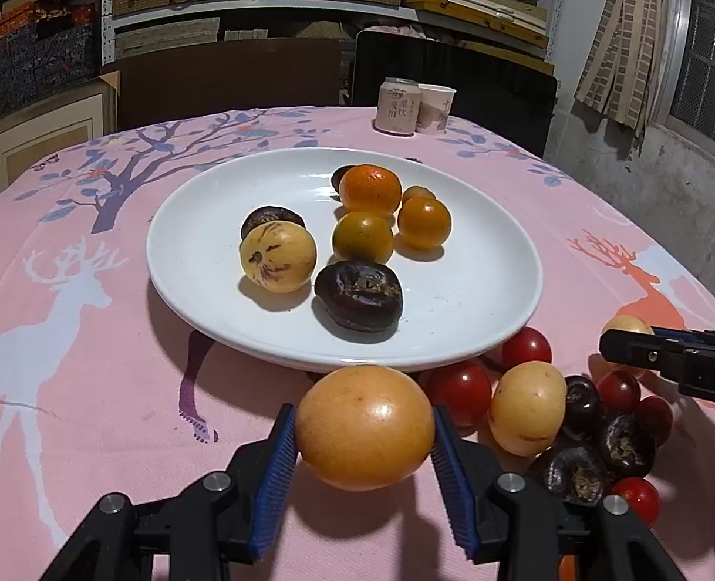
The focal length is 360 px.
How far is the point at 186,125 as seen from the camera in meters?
0.502

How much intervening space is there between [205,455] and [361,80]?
4.364 feet

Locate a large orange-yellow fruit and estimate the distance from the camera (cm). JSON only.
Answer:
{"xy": [364, 428], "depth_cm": 9.6}

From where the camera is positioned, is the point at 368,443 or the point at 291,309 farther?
the point at 291,309

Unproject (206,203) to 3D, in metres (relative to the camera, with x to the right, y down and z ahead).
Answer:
(-0.113, -0.067, 0.251)

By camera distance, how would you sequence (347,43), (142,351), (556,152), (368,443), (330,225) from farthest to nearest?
(556,152), (347,43), (330,225), (142,351), (368,443)

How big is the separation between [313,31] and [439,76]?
523 millimetres

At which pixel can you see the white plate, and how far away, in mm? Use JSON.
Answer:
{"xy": [485, 314], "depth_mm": 201}

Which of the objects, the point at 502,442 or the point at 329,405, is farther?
the point at 502,442

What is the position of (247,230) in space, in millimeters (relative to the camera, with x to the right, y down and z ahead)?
(-69, -39, 219)

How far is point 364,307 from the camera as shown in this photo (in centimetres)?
17.5

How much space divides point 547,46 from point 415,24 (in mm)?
745

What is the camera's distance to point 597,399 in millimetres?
145

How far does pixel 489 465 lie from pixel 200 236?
8.74 inches

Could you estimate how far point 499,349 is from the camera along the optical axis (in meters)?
0.198

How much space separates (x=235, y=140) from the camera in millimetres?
449

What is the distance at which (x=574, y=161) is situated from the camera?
1464 millimetres

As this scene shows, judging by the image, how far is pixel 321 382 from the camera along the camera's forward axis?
0.365ft

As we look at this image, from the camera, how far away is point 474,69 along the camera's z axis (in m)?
1.235
